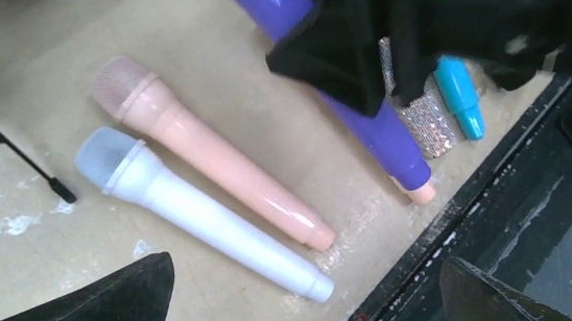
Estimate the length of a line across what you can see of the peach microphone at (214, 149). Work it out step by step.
True span ≈ 22.1 cm
Edges: (98, 71), (327, 225)
Span in pixels = √((327 − 98)² + (225 − 71)²) = 276 px
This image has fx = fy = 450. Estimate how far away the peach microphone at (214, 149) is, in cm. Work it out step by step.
Depth = focal length × true span / span in pixels = 450 × 22.1 / 276 = 36.0 cm
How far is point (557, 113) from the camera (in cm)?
54.7
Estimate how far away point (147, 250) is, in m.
0.373
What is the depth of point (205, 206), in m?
0.359
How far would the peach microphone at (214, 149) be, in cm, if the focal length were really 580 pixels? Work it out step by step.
Depth = focal length × true span / span in pixels = 580 × 22.1 / 276 = 46.4 cm
